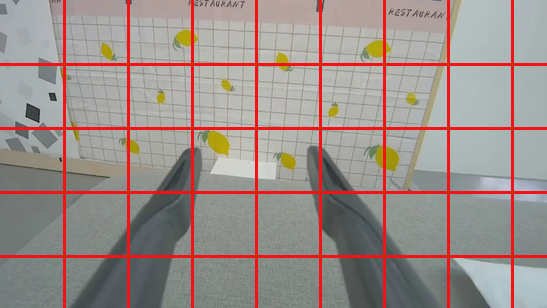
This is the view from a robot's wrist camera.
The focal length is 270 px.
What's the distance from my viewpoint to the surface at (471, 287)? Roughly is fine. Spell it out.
Twelve inches.
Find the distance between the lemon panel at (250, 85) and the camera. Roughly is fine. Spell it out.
Thirty-six inches.
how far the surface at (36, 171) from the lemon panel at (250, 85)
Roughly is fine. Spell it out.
Forty-two inches.
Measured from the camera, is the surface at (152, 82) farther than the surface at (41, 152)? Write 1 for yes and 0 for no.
0
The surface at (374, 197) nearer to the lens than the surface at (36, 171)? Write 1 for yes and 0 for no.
1
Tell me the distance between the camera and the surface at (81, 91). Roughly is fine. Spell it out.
Thirty-seven inches.
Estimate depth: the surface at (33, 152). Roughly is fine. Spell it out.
Forty-two inches.
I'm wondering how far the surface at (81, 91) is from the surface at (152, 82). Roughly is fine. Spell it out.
Eleven inches.
